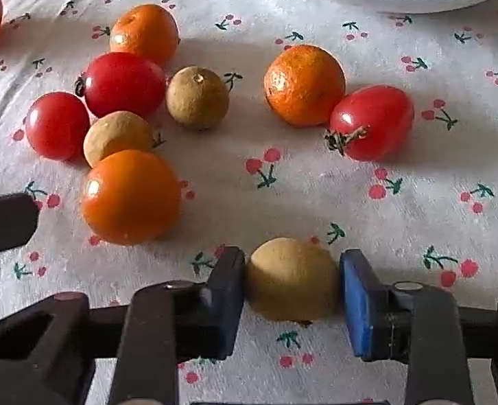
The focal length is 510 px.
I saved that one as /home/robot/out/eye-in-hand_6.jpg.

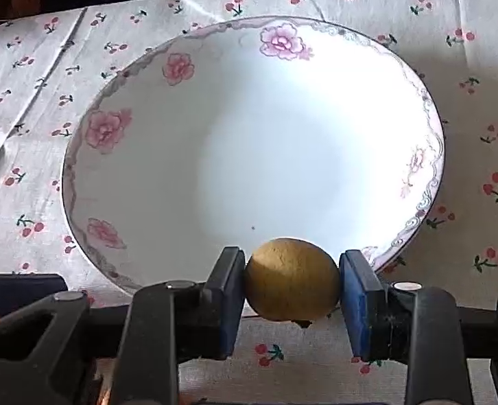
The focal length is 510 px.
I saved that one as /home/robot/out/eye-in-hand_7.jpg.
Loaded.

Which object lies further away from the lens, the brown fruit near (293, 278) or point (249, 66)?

Point (249, 66).

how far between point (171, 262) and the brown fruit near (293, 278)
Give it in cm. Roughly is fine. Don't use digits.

Eleven centimetres.

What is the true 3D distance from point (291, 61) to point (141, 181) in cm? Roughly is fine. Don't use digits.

Eleven centimetres.

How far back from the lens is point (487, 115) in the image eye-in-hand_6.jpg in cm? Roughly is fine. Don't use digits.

Twenty centimetres.

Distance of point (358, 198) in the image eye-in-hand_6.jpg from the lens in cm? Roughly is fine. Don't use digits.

Nineteen centimetres.

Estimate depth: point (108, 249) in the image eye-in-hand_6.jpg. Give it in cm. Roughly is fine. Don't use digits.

Nineteen centimetres.

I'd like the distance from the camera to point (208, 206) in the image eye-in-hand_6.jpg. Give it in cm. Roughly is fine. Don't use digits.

Nineteen centimetres.

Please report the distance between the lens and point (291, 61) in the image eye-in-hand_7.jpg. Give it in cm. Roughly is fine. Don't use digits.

Twenty-nine centimetres.

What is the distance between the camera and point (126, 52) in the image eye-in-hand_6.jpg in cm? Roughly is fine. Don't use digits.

Twenty-two centimetres.

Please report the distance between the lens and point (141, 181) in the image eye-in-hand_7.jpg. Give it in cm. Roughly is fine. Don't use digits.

Twenty-seven centimetres.

